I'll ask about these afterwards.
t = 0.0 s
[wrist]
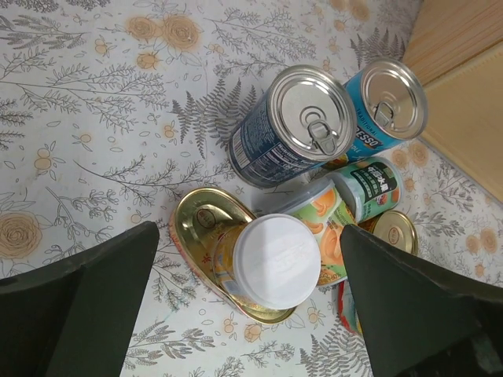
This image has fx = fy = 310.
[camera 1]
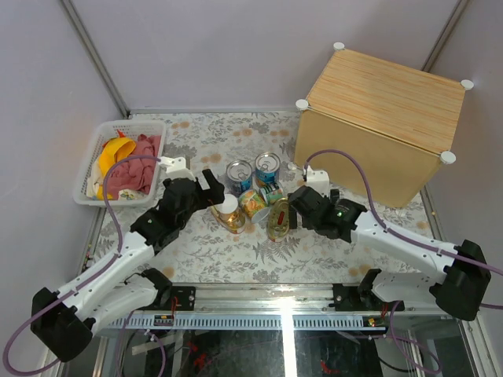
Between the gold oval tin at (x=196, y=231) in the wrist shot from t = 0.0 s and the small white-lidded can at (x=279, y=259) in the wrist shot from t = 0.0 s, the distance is 9 centimeters.
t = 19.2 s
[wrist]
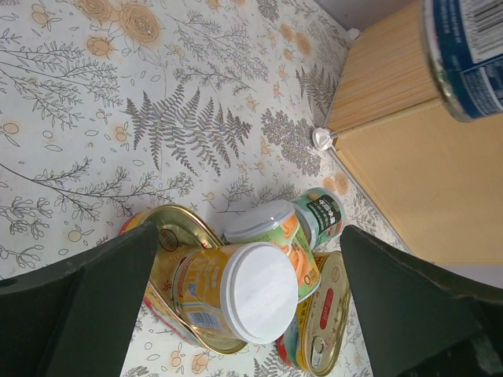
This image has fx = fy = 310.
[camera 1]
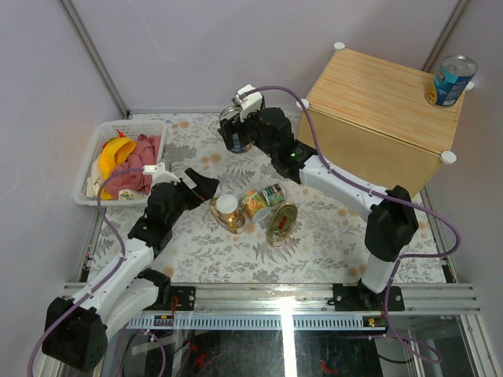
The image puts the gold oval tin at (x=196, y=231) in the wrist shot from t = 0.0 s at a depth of 27 centimeters.
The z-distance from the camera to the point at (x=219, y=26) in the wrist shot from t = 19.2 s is 38 centimeters.
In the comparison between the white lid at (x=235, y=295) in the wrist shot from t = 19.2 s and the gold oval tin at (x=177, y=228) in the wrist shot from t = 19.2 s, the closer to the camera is the white lid.
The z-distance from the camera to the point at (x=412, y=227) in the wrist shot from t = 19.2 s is 57 centimeters.
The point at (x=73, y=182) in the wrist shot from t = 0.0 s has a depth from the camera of 27 centimeters.
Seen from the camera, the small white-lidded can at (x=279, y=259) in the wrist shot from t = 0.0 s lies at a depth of 21 centimeters.
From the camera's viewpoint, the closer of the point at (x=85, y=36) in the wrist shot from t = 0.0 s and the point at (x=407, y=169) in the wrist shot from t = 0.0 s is the point at (x=85, y=36) in the wrist shot from t = 0.0 s.
